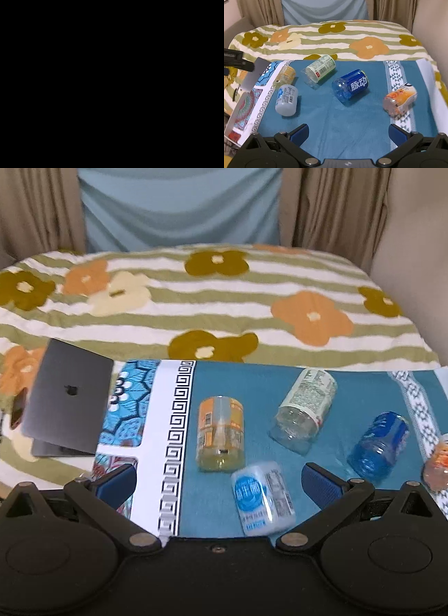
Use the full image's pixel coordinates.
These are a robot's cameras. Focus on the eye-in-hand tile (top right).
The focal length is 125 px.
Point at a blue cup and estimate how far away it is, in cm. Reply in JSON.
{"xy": [350, 86], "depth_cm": 31.6}
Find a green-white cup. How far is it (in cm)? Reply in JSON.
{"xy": [321, 69], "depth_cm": 37.1}
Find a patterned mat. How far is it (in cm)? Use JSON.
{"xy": [244, 106], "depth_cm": 34.9}
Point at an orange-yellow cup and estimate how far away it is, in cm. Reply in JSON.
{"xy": [286, 75], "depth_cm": 36.5}
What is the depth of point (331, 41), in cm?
90.8
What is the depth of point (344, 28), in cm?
101.0
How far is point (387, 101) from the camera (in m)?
0.302
